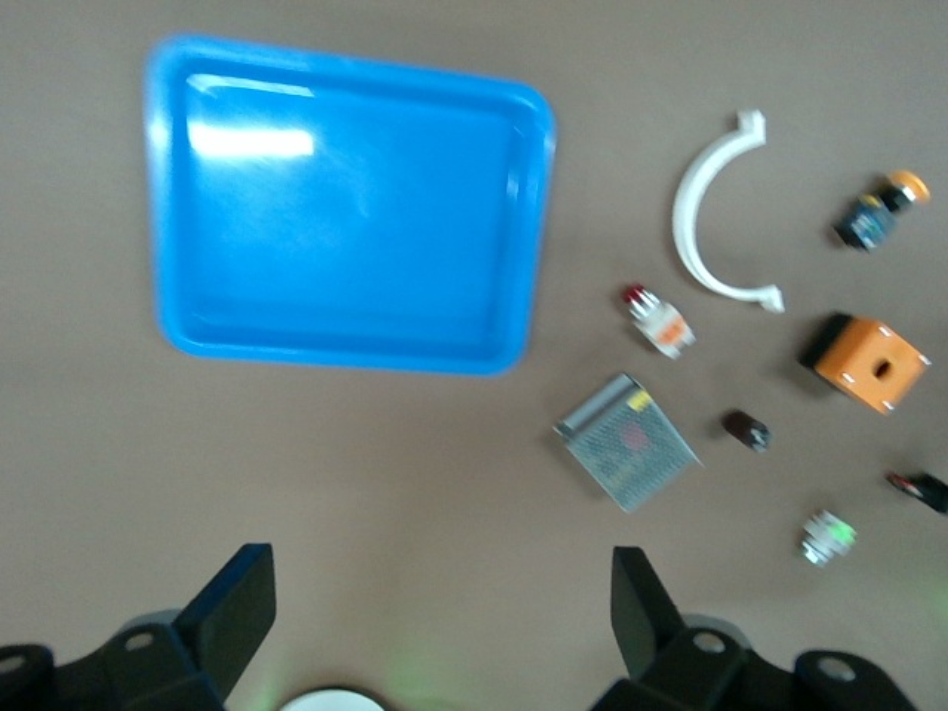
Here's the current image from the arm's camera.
To point the jaws dead-on at the blue tray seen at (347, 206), how much should they move horizontally and vertically in the gripper frame in cm? left: 11.1 cm, then up: 17.2 cm
